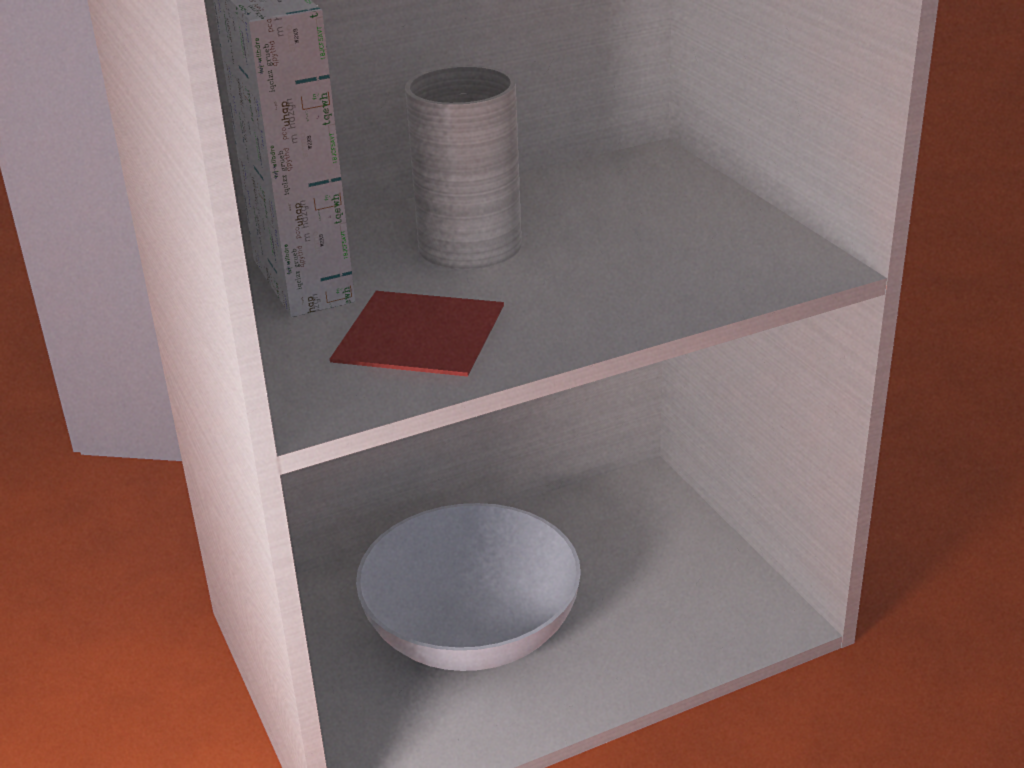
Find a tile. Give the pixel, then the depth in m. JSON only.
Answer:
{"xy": [419, 333], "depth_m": 0.790}

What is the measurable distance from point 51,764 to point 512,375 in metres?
0.444

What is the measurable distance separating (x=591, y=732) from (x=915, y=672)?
24.0 cm

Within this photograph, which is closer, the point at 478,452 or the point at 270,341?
the point at 270,341

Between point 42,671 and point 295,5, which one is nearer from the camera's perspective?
point 295,5

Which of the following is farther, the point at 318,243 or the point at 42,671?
the point at 42,671

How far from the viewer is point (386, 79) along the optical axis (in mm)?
902

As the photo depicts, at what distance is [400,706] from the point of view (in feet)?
3.103

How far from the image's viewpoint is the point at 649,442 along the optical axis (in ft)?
3.836

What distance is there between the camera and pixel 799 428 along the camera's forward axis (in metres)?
0.966

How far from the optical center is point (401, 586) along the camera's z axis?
102.5 centimetres

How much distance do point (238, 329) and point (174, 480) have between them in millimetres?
583

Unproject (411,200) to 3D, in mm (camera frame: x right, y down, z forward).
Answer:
(-70, -127, 950)

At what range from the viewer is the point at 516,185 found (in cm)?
85.4

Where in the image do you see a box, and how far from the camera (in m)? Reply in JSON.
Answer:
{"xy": [287, 148], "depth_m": 0.763}

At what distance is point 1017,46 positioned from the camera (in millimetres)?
2046

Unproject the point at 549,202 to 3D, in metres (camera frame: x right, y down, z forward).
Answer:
(0.026, -0.124, 0.939)

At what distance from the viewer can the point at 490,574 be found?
1.045m

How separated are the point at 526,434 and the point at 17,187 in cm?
45.3
